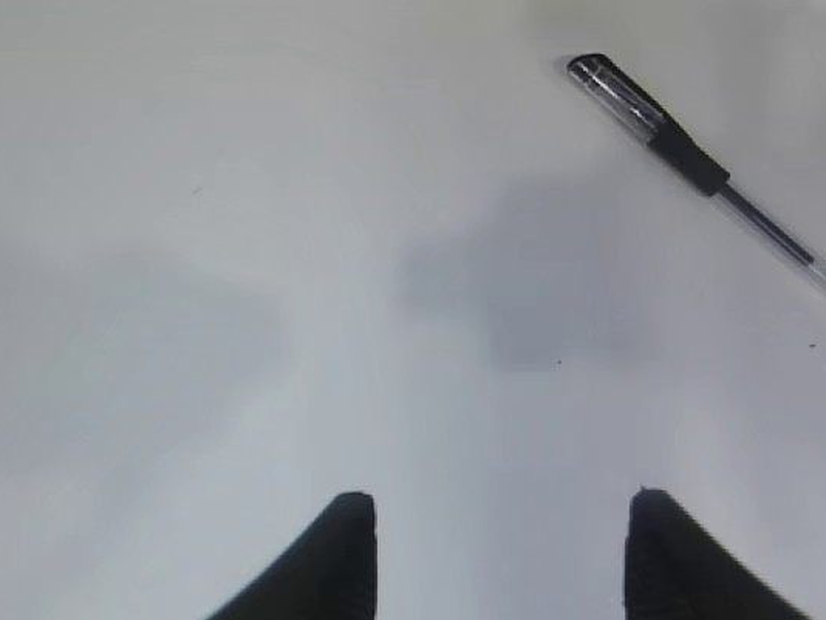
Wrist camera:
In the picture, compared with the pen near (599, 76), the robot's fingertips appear lower.
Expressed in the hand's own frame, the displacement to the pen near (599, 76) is 4 centimetres to the right, 6 centimetres up and 18 centimetres forward.
